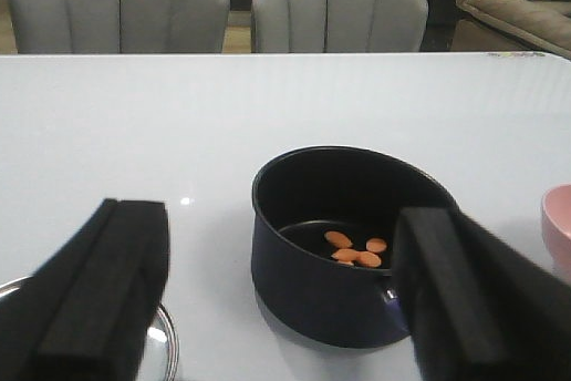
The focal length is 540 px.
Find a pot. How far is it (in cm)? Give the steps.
Position in the image: (311, 192)
Edge pixels: (301, 334), (371, 151)
Size in pixels = √((371 − 301)² + (334 − 151)²) = 196 px
True size ≈ 17.1 cm
Distance from the camera = focal length × true size / size in pixels = 540 × 17.1 / 196 = 47.1 cm
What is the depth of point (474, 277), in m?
0.088
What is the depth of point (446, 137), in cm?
75.1
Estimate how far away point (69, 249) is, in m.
0.091
